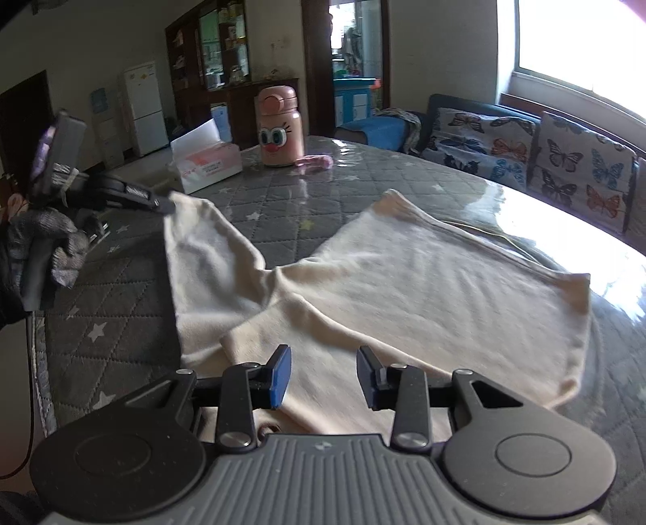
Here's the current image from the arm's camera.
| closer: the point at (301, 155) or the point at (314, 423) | The point at (314, 423). |
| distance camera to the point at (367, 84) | 304 cm. |
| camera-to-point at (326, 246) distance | 30 cm. |
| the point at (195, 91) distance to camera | 352 cm. |
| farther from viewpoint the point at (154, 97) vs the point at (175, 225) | The point at (154, 97). |
